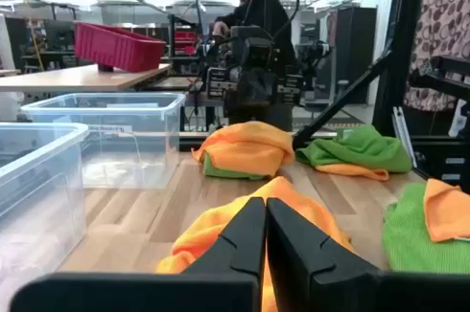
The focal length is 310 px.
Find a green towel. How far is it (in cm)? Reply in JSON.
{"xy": [359, 147], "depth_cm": 64.2}
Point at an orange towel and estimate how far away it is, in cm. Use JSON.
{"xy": [459, 218], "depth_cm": 36.5}
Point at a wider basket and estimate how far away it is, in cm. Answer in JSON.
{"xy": [123, 50], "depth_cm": 187.8}
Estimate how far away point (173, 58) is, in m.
2.90
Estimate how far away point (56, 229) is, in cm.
35.2
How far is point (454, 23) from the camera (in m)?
2.73
